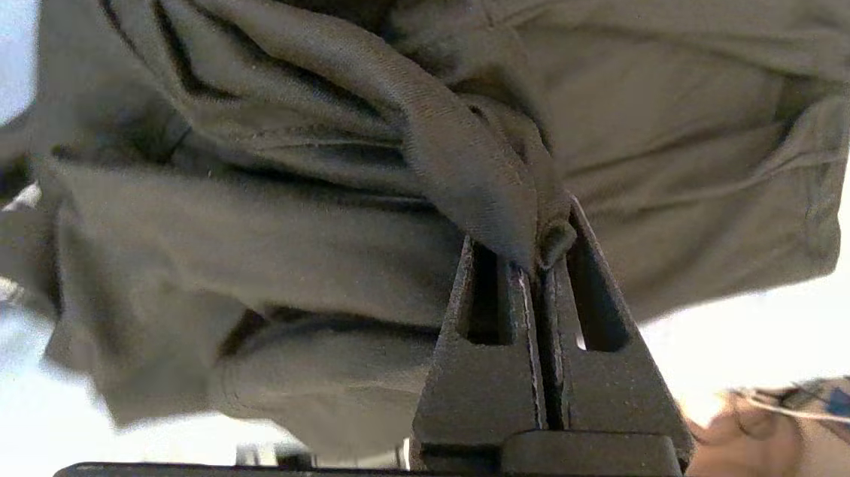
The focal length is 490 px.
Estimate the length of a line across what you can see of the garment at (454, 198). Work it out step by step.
Real size: about 42.9 cm
Edges: (41, 188), (836, 208)
Apparent size = sqrt((836 - 41)^2 + (208 - 188)^2) = 795 px
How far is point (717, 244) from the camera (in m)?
0.29
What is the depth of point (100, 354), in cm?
20.9
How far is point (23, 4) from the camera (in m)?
0.20
